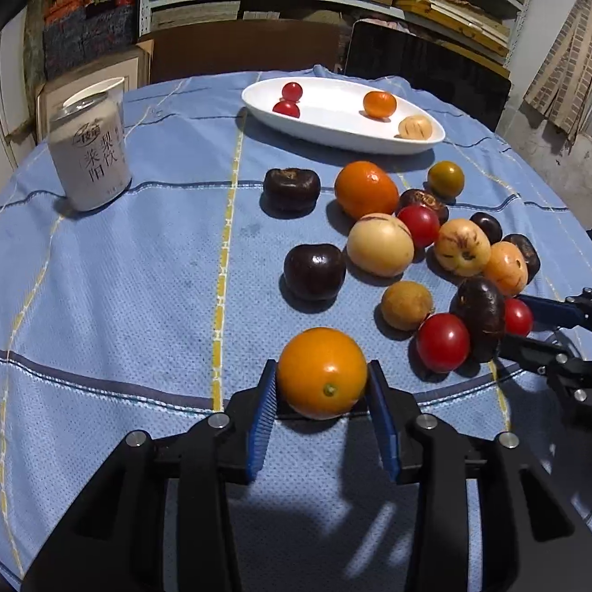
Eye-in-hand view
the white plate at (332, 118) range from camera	30.4 cm
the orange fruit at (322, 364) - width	3.7 cm
